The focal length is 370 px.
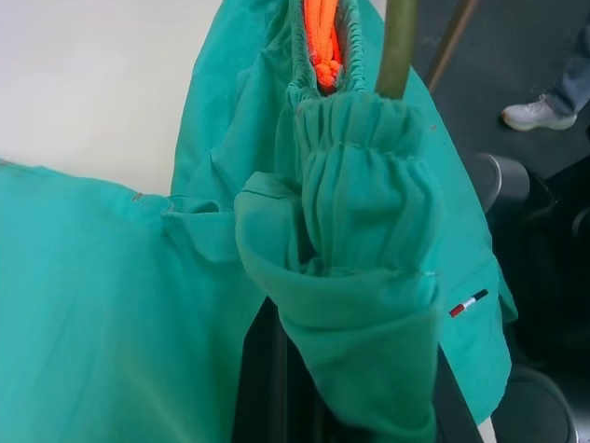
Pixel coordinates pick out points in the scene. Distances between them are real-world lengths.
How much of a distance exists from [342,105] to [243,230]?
2.7cm

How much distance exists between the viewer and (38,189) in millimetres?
202

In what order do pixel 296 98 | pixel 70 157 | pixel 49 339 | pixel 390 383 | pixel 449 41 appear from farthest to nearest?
pixel 449 41 > pixel 70 157 > pixel 49 339 > pixel 296 98 > pixel 390 383

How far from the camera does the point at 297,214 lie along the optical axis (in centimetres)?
6.7

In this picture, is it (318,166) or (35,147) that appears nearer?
(318,166)

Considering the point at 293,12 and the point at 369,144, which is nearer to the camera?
the point at 369,144

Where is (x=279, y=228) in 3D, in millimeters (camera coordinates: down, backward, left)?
(1, -66, 3)

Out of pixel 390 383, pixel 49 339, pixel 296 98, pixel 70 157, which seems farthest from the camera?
pixel 70 157

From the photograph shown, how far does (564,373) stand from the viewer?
301 millimetres

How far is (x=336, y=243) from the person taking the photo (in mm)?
61

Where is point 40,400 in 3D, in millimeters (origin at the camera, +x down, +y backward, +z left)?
(71, -144, 101)

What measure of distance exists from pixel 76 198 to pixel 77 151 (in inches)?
2.16

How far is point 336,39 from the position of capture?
0.302 ft

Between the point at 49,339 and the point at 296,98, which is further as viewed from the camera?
the point at 49,339

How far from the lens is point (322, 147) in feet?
0.21

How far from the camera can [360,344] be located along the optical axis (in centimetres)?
5.8

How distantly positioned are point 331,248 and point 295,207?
11 millimetres

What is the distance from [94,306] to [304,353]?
5.03 inches

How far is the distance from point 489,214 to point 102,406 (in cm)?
37.9

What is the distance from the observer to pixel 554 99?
43.77 inches

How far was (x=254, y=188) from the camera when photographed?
0.07 meters

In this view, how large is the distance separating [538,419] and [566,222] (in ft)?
0.54

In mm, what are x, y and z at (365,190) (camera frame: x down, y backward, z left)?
(-5, -59, -11)
